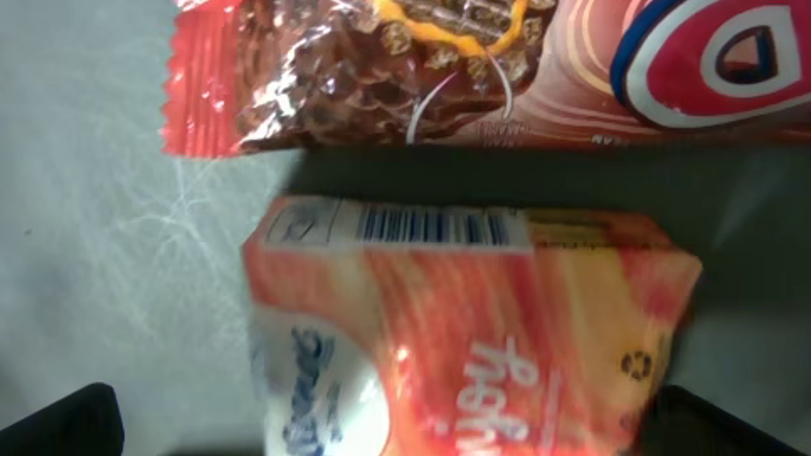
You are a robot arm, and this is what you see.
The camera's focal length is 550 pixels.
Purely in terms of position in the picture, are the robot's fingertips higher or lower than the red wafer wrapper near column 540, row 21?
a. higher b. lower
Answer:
b.
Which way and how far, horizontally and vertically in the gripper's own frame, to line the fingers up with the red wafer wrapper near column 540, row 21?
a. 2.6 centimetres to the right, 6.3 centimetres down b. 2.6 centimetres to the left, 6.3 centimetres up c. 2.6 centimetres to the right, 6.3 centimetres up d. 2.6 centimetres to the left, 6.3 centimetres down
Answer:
c.
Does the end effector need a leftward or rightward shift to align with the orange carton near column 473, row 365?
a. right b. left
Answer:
a.
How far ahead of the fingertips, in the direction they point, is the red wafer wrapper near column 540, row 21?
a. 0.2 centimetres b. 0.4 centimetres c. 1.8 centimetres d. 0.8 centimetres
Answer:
c.
